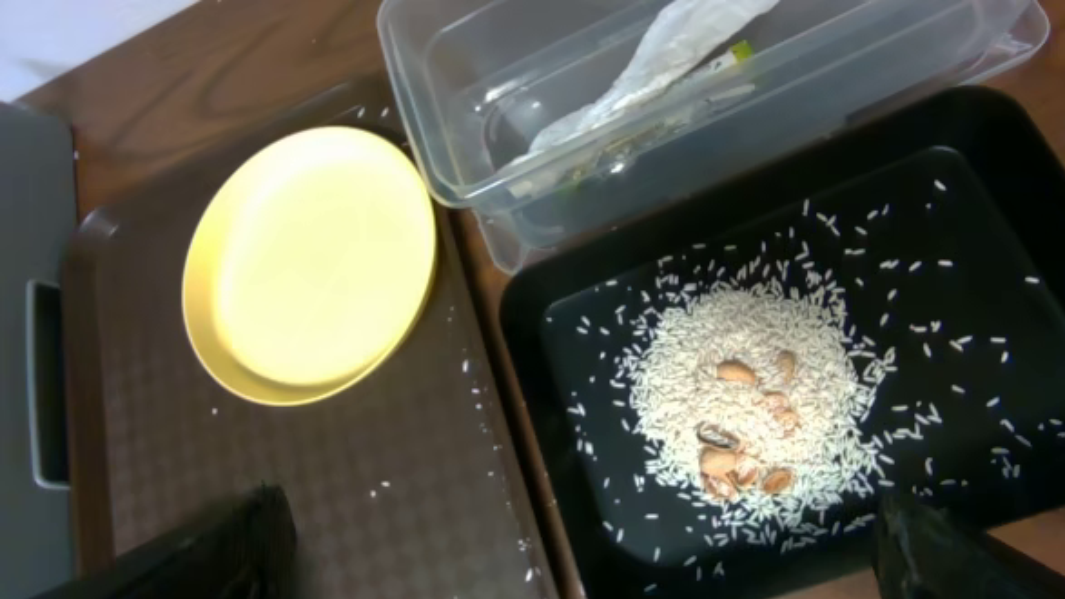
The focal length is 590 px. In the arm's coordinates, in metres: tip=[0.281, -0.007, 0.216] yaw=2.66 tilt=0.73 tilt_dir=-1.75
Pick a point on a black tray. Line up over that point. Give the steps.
Black tray: at (1009, 224)
Where the gripper would land: (685, 500)
Error right in the picture ≈ 0.166 m
Error up in the picture ≈ 0.135 m
Picture right, in the arm's axes = (cos(yaw), sin(yaw)) = (cos(2.66), sin(2.66)) = (-0.886, 0.463)
Picture up, in the arm's axes = (-sin(yaw), cos(yaw)) = (-0.463, -0.886)
Move = error right * picture right + error up * picture up = 0.166 * (-0.886, 0.463) + 0.135 * (-0.463, -0.886) = (-0.210, -0.043) m
Target = tip + move = (0.281, -0.007) + (-0.210, -0.043) = (0.071, -0.050) m
Length of the move = sqrt((-0.210)^2 + (-0.043)^2) = 0.214 m
Lined up before the move (within 0.02 m)? 0.214 >= 0.02, so no
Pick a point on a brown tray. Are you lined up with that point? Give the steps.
Brown tray: at (421, 565)
Where the gripper would land: (685, 500)
Error right in the picture ≈ -0.147 m
Error up in the picture ≈ -0.038 m
Picture right, in the arm's axes = (cos(yaw), sin(yaw)) = (cos(2.66), sin(2.66)) = (-0.886, 0.463)
Picture up, in the arm's axes = (-sin(yaw), cos(yaw)) = (-0.463, -0.886)
Move = error right * picture right + error up * picture up = -0.147 * (-0.886, 0.463) + (-0.038) * (-0.463, -0.886) = (0.148, -0.034) m
Target = tip + move = (0.281, -0.007) + (0.148, -0.034) = (0.429, -0.041) m
Length of the move = sqrt(0.148^2 + (-0.034)^2) = 0.152 m
Lined up (within 0.02 m)? 0.152 >= 0.02, so no
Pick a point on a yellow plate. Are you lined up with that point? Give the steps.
Yellow plate: at (312, 247)
Where the gripper would land: (685, 500)
Error right in the picture ≈ -0.238 m
Error up in the picture ≈ 0.158 m
Picture right, in the arm's axes = (cos(yaw), sin(yaw)) = (cos(2.66), sin(2.66)) = (-0.886, 0.463)
Picture up, in the arm's axes = (-sin(yaw), cos(yaw)) = (-0.463, -0.886)
Move = error right * picture right + error up * picture up = -0.238 * (-0.886, 0.463) + 0.158 * (-0.463, -0.886) = (0.138, -0.250) m
Target = tip + move = (0.281, -0.007) + (0.138, -0.250) = (0.419, -0.257) m
Length of the move = sqrt(0.138^2 + (-0.250)^2) = 0.286 m
Lined up (within 0.02 m)? 0.286 >= 0.02, so no
